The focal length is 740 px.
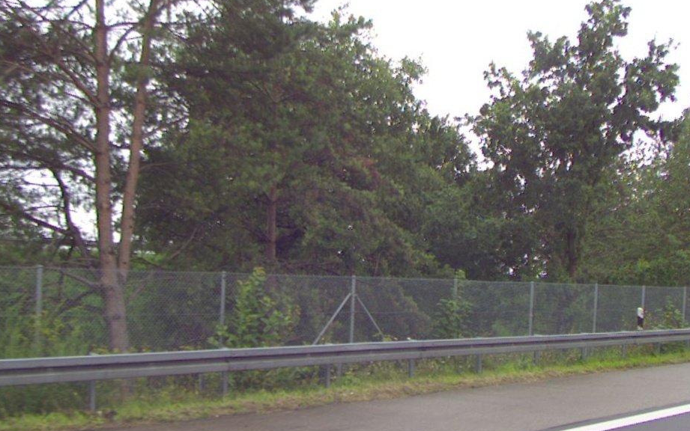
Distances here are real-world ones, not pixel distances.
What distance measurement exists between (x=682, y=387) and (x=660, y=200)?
70.1 ft

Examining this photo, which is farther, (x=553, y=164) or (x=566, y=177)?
(x=553, y=164)

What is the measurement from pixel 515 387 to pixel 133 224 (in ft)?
30.0

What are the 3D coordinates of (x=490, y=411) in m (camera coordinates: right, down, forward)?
(1.98, 2.57, 9.98)

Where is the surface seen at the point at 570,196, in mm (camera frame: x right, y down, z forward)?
(7111, -539, 23870)

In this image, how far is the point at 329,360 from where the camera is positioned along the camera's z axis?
11.5 meters

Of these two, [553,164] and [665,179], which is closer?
[553,164]

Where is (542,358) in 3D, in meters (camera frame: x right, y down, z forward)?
(4.40, 3.09, 16.53)

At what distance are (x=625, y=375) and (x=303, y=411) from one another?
26.6 ft

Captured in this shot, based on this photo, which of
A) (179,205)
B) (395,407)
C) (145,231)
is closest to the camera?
(395,407)

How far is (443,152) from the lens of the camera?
43221mm

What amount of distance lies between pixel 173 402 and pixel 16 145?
5.83 metres

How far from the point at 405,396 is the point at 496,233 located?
42.6ft

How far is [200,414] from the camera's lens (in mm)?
9226

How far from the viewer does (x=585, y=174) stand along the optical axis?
976 inches

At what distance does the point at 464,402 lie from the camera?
10.6 m

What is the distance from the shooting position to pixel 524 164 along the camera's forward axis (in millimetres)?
24264

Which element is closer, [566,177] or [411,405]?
[411,405]

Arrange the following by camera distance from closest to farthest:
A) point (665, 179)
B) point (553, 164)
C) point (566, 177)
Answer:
1. point (566, 177)
2. point (553, 164)
3. point (665, 179)

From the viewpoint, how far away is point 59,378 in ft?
28.6

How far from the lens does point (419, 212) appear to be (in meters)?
28.3

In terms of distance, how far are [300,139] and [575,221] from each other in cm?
1192

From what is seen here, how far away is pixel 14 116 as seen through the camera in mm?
11995
